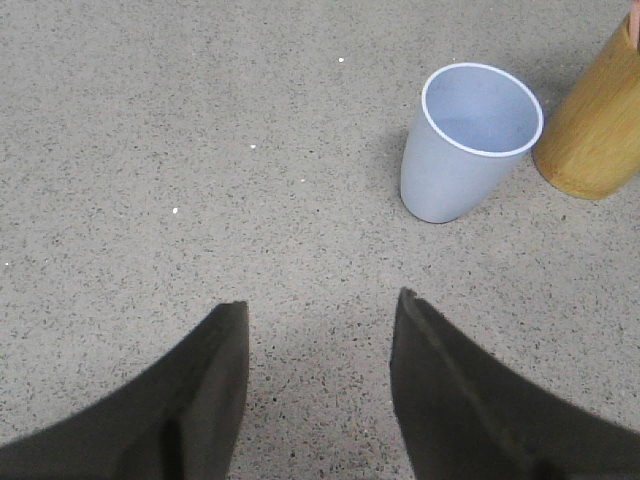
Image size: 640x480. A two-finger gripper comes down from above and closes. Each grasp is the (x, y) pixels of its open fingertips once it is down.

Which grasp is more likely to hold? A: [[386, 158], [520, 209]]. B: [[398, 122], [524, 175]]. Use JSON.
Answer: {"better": "B", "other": "slips"}

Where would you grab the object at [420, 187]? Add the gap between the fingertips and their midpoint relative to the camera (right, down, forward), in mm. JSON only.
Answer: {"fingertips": [[406, 108], [528, 167]], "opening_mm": 90, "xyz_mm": [98, -55, 334]}

